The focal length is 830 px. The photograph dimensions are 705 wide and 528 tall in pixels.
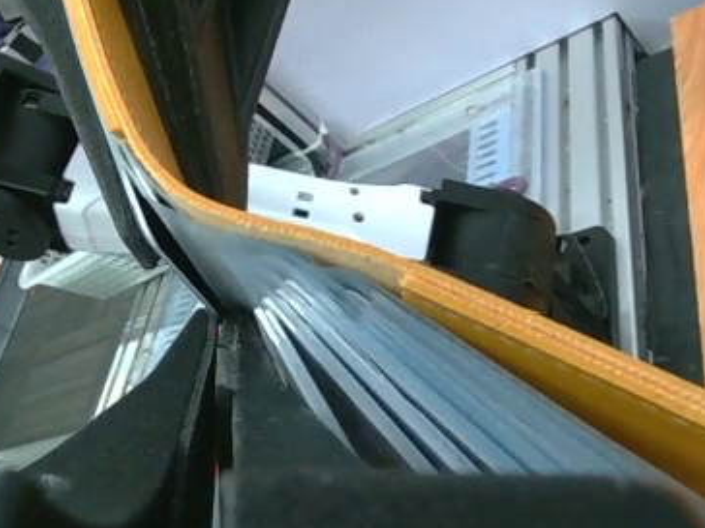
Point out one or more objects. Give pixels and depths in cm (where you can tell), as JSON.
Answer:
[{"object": "silvery-grey pleats", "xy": [456, 401], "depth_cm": 10.3}, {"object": "card holder", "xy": [609, 409]}]

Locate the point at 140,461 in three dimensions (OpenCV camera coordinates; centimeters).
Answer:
(-2.1, 1.9, 7.9)

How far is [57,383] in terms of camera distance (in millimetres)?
2836

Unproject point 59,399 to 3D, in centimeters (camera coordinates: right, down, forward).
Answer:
(-100.4, 46.3, 277.3)

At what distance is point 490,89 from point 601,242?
0.225 m

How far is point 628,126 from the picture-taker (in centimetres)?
60.9

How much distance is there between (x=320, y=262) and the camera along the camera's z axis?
0.110m

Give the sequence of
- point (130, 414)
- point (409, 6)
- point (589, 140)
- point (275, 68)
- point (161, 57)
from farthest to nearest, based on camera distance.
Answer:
point (275, 68)
point (409, 6)
point (589, 140)
point (161, 57)
point (130, 414)

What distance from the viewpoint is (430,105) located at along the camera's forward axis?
772mm

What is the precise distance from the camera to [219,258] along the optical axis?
118 millimetres

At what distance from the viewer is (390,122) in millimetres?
802

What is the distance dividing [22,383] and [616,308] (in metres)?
2.925

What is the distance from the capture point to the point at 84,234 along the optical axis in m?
0.436

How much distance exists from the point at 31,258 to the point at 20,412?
2.750 meters

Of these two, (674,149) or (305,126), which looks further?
(305,126)

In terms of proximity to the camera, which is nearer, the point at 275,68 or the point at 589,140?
the point at 589,140

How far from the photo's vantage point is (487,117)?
2.323 feet

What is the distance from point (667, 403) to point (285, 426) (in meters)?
0.044
